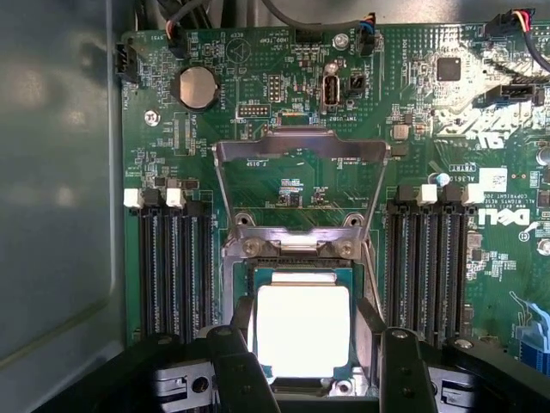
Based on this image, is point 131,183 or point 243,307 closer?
point 243,307

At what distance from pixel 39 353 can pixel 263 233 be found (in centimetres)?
10.0

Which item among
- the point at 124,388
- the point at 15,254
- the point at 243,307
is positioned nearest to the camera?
the point at 124,388

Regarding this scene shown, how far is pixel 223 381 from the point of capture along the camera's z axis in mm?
79

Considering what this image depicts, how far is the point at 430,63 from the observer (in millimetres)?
161

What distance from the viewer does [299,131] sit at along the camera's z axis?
109 mm

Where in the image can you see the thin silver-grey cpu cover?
(301,148)

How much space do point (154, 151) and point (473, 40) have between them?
0.164 m

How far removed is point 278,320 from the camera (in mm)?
141

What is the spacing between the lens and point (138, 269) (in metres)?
0.171

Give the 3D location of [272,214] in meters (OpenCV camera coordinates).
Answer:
(-0.001, 0.002, 0.170)

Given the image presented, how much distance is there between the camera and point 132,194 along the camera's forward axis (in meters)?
0.155

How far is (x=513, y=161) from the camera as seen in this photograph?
161 mm

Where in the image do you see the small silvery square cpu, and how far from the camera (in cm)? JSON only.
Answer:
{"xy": [302, 317], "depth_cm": 14.1}

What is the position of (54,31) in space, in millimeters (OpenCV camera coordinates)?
(-84, -68, 127)

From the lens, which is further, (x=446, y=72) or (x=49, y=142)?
(x=446, y=72)

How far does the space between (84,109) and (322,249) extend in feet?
0.408

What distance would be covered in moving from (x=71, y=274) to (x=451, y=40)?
20.1cm

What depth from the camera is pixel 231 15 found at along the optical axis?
0.181 m
